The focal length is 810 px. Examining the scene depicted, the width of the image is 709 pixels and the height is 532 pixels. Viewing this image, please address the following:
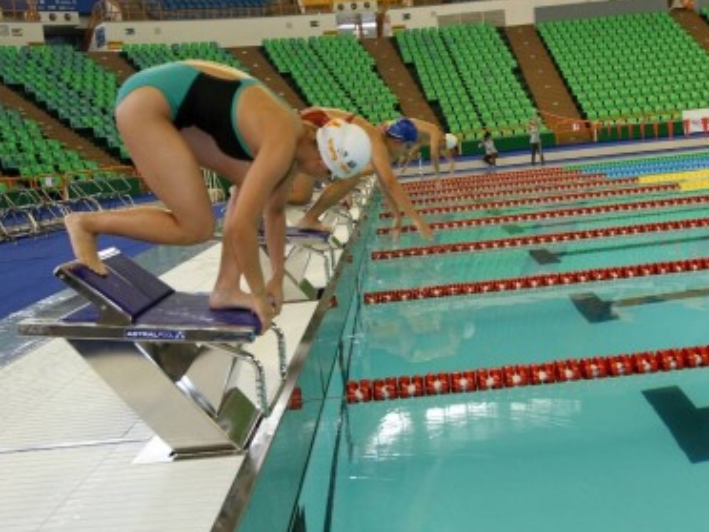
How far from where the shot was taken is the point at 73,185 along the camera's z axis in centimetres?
1413

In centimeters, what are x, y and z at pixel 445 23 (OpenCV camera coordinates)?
(281, -750, 2472)

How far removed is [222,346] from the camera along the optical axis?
7.98 feet

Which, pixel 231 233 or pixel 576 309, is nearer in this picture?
pixel 231 233

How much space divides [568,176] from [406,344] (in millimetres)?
8843

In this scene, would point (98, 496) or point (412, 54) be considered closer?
point (98, 496)

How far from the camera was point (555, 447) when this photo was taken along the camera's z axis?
9.67 ft

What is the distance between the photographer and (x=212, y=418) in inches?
94.1

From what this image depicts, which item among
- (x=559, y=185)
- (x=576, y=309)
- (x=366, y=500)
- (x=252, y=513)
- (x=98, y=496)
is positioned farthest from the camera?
(x=559, y=185)

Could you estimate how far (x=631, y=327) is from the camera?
14.4 ft

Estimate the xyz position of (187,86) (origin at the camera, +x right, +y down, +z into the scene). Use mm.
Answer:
(-528, -570, 2586)

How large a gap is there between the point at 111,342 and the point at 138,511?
466 millimetres

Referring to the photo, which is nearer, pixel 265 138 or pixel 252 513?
pixel 252 513

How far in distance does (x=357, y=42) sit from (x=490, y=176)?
1117cm

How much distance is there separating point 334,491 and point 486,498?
0.54 m

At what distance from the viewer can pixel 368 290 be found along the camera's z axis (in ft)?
19.5

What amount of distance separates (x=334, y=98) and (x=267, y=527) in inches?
790

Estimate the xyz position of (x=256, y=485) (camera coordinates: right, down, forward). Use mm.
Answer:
(-226, 507, 1916)

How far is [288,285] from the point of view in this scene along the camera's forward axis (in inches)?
188

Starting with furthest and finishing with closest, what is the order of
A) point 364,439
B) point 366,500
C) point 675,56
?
point 675,56, point 364,439, point 366,500

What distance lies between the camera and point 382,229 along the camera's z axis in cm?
858

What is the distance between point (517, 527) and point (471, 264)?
429 centimetres

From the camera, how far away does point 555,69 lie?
22.0m
